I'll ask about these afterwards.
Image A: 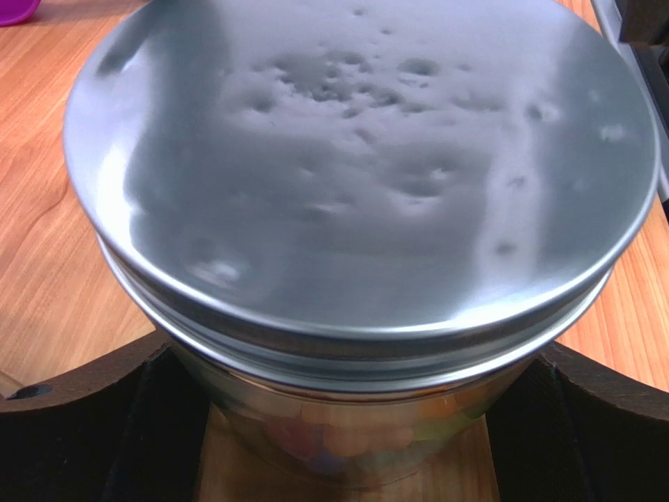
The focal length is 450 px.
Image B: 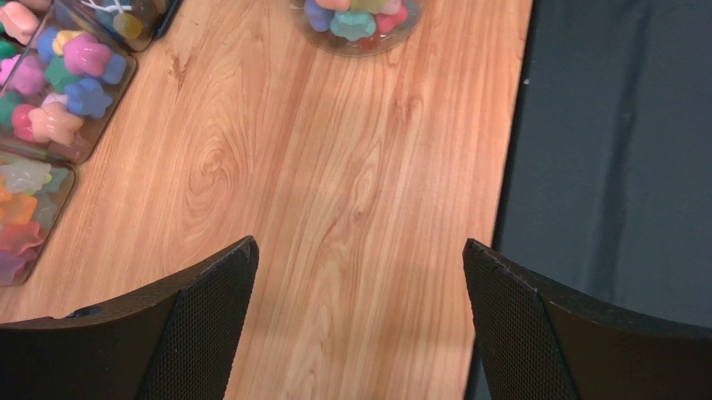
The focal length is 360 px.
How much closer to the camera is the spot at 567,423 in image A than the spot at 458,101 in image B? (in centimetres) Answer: 12.7 cm
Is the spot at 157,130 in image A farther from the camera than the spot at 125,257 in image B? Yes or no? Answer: no
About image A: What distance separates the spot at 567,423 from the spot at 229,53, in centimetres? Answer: 8.9 cm
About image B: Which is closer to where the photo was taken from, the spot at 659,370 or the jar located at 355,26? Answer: the spot at 659,370
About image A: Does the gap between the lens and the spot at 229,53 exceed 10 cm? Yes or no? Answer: no
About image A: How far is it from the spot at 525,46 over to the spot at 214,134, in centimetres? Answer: 5.0 cm
